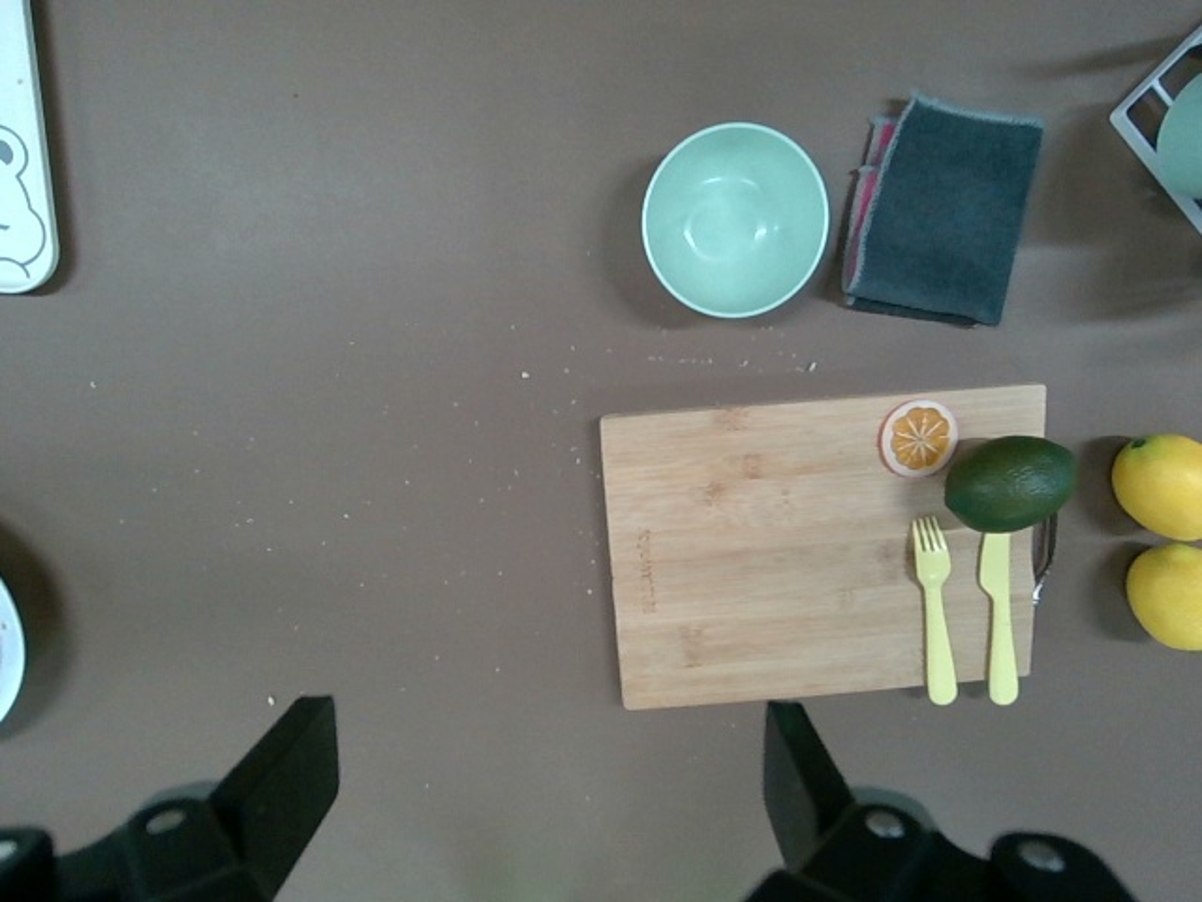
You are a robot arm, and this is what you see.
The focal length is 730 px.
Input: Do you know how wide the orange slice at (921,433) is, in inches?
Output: It measures about 2.2 in.
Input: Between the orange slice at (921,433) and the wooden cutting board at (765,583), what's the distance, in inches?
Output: Estimated: 6.3 in.
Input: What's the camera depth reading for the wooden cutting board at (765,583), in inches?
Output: Roughly 22.0 in.
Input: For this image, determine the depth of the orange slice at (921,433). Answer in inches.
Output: I'd estimate 21.0 in.
